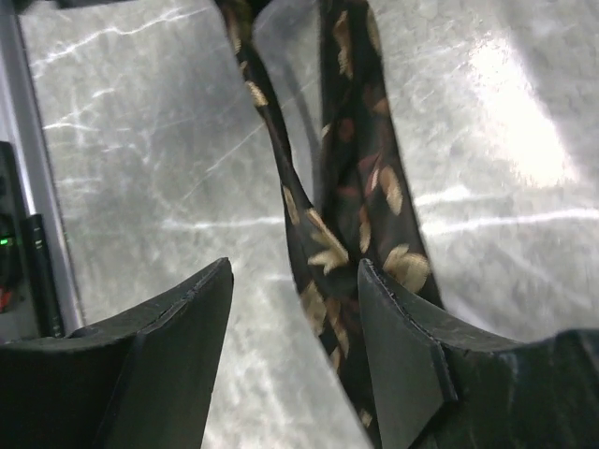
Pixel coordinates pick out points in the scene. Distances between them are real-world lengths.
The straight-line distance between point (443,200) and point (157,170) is 18.0 cm.
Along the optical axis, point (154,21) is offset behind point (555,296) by 10.9 cm.
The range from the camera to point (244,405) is 20.7 cm.
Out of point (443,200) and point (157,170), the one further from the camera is point (157,170).
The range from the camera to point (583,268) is 12.7 cm.
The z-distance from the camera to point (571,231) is 12.8 cm.
